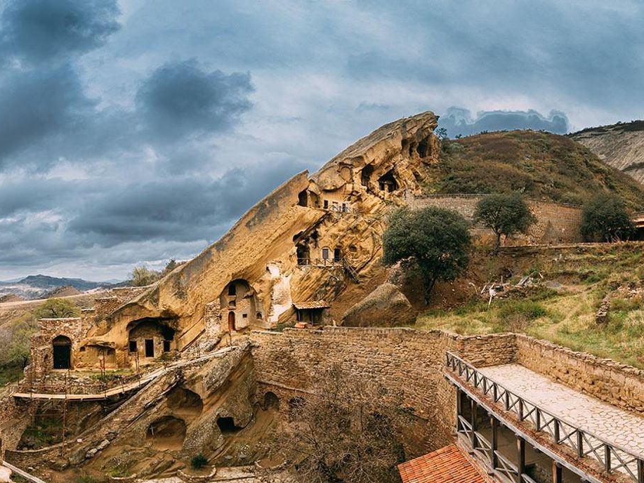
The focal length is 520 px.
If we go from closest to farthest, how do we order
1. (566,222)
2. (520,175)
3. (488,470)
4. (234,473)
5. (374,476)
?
(488,470) < (374,476) < (234,473) < (566,222) < (520,175)

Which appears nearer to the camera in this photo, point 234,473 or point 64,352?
point 234,473

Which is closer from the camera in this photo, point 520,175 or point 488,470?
point 488,470

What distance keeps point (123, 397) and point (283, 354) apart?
6881 millimetres

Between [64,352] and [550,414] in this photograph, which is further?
[64,352]

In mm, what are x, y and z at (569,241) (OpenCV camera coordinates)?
(15879, 21, 33564)

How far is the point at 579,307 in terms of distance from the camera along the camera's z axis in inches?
718

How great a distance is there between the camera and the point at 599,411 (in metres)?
10.0

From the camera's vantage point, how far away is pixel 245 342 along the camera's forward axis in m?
21.4

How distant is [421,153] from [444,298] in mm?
18924

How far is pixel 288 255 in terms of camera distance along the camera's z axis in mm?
27178

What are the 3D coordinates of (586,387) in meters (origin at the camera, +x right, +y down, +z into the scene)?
(5.61, 3.10, 11.07)

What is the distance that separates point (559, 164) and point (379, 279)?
98.6 feet

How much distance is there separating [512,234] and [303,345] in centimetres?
1715

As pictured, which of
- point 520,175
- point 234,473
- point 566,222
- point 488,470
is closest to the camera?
point 488,470

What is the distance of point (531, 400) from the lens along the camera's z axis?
10.6 m

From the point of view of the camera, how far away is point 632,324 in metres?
14.2

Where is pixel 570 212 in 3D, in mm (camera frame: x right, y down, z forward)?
(16297, -1911, 34254)

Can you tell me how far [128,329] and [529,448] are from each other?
63.7 feet

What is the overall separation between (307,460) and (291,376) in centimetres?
474

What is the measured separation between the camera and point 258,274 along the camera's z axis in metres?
26.5

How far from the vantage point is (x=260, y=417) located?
20.8 m

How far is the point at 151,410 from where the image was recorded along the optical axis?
1996 centimetres
